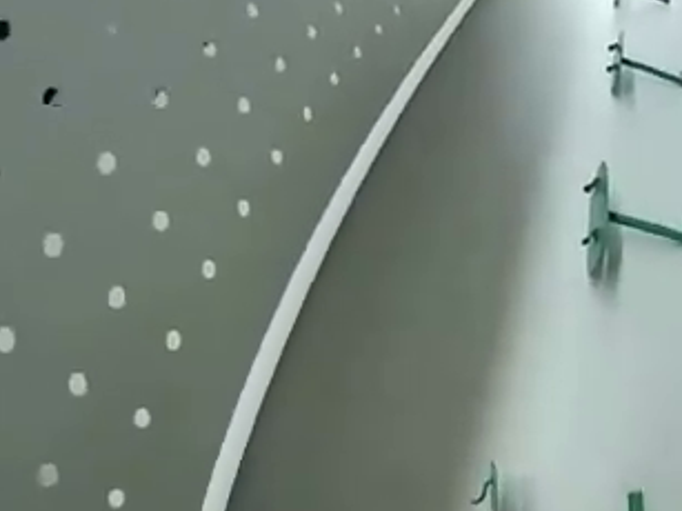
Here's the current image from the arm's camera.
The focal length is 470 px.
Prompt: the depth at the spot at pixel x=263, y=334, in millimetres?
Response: It's roughly 181 mm from the lens.

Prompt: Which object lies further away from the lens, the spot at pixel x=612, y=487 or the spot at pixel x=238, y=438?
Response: The spot at pixel x=238, y=438, I'd say.

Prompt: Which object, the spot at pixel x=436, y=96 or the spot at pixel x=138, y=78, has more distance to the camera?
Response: I'd go with the spot at pixel x=436, y=96.

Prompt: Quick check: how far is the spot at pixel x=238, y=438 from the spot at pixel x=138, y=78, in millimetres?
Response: Roughly 127 mm in a straight line.

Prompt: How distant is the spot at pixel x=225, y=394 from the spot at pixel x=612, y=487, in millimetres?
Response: Just about 133 mm.

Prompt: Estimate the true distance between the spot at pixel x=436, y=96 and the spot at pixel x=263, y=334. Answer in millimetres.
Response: approx 162 mm

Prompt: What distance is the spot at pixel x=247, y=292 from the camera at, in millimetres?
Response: 172 mm, roughly.

